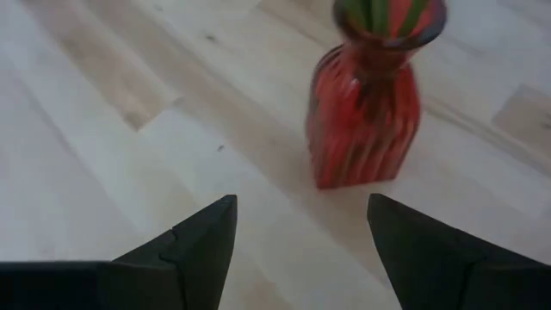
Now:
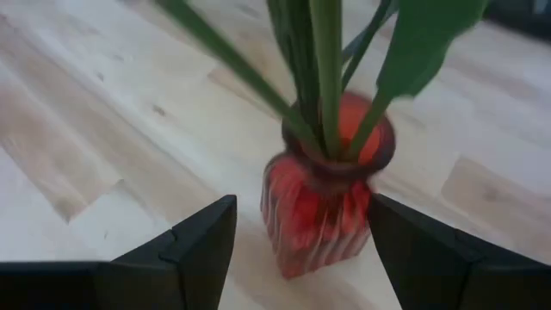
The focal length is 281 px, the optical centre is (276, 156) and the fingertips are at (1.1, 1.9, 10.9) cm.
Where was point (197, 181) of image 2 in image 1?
[246, 99]
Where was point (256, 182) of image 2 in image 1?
[299, 99]
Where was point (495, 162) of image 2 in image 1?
out of view
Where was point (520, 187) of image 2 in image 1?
out of view
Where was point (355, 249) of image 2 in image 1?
[390, 168]
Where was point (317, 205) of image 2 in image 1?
[359, 97]
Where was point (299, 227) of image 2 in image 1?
[339, 129]
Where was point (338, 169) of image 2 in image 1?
[392, 42]
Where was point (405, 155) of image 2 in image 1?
[457, 83]
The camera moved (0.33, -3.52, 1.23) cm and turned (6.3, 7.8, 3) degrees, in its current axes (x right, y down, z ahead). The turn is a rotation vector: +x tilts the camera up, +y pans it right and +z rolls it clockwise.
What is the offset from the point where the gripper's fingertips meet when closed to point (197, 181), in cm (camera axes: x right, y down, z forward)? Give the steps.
Same point in image 1: (246, 99)
Lens distortion: small
Corrected for the turn = (246, 99) rotated by (-6.3, -7.8, -3) degrees = (205, 132)
Parallax in y = 132 − 181 = -49 px
Pixels from centre = 132 − 156 = -24 px
Depth = (focal length × move down − pixels from centre × move ahead) / parallax = (281 × (-3.52) − (-24) × 1.23) / (-49) = (-989.12 − (-29.52)) / (-49) = -959.6 / (-49) = 19.6 cm
Right of the camera = (x − centre x) × depth / focal length = (197 − 276) × 19.6 / 281 = -5.5 cm
Down from the camera = (y − centre y) × depth / focal length = (181 − 156) × 19.6 / 281 = 1.7 cm
Offset = (right, down, depth) − fingertips = (-5.5, 1.7, 19.6) − (1.1, 1.9, 10.9) = (-6.6, -0.2, 8.7) cm
Between the fingers? no
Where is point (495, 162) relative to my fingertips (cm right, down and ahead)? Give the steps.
Same point in image 1: out of view, so can't triangulate
Depth ≈ 20.9 cm
Right of the camera ≈ 16.5 cm
Down from the camera ≈ 0.5 cm
Offset = (right, down, depth) − fingertips = (16.5, 0.5, 20.9) − (1.1, 1.9, 10.9) = (15.4, -1.4, 10.0) cm
Between the fingers? no
